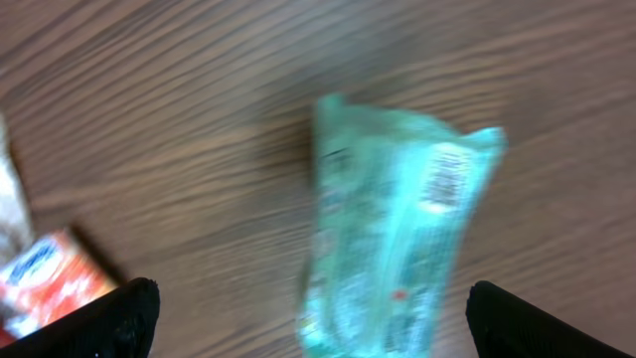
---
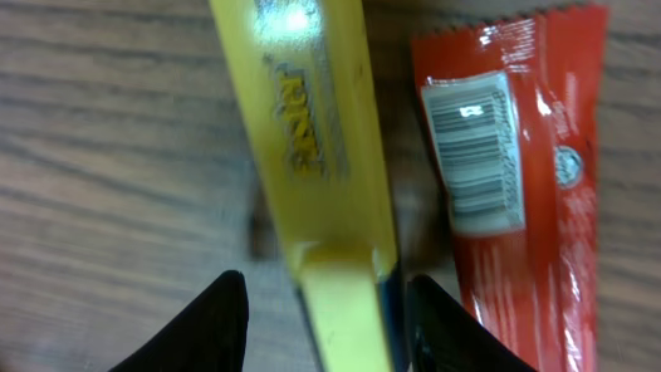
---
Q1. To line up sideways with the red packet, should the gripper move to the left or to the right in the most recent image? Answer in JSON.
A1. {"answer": "right"}

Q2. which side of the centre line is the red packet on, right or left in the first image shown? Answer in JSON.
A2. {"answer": "left"}

